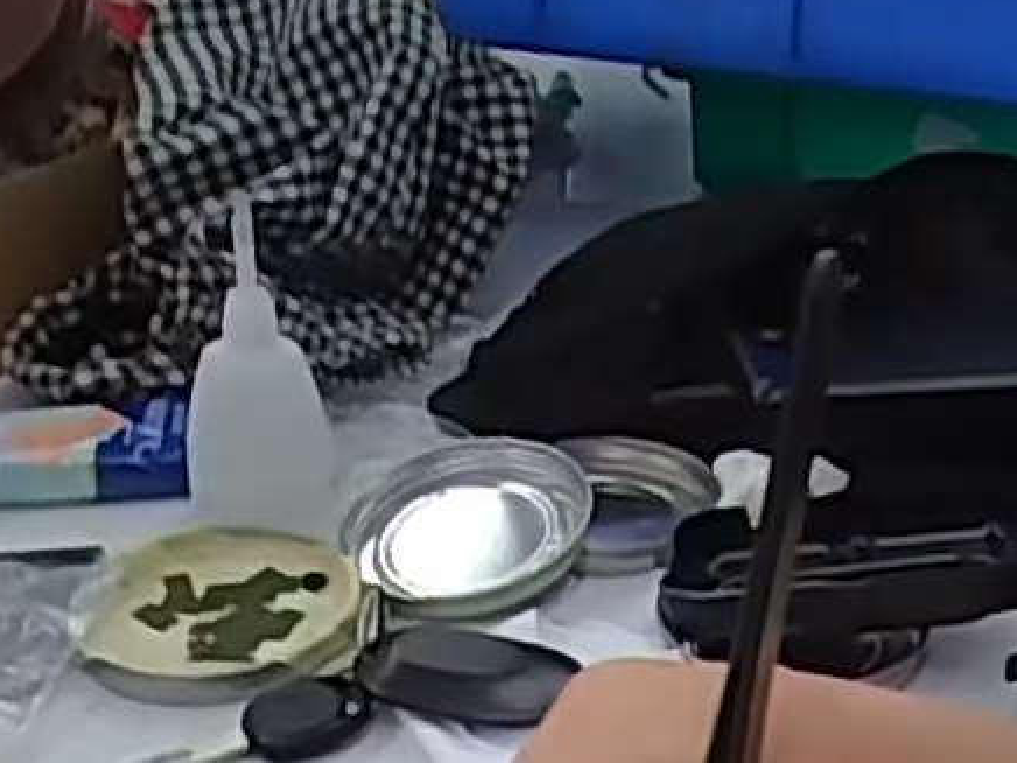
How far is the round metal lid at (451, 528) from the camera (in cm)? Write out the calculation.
Edge pixels: (339, 531), (586, 531)
True size ≈ 7.9 cm
Size in the image = 586 - 339 = 247 px
Focal length ≈ 1630 px
Depth = focal length * true size / size in the image = 1630 * 7.9 / 247 = 52.1 cm
